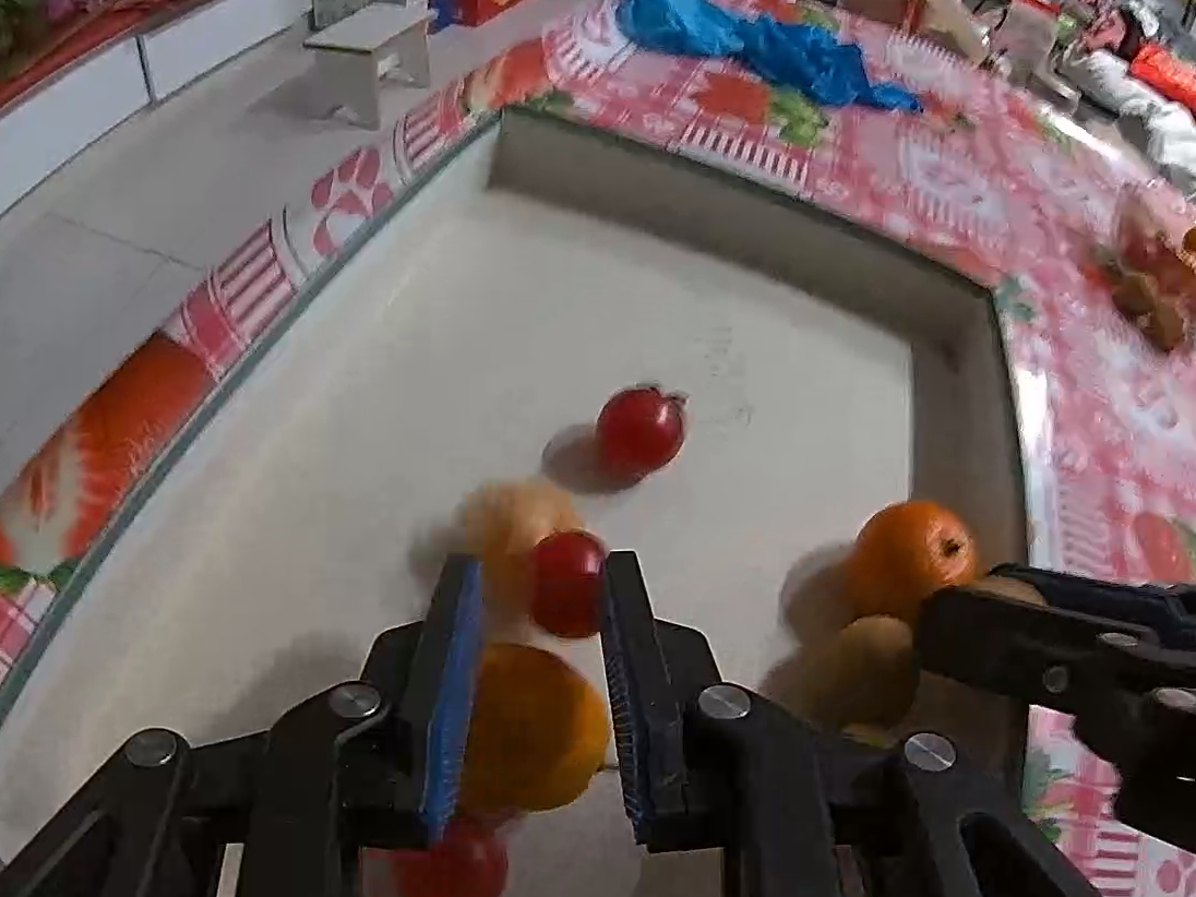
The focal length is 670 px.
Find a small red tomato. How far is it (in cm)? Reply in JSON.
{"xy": [566, 583], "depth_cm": 13.5}
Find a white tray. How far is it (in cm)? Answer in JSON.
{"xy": [755, 310], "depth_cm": 23.6}
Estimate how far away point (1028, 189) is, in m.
0.365
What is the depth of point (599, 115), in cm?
32.7
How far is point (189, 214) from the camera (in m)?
1.123
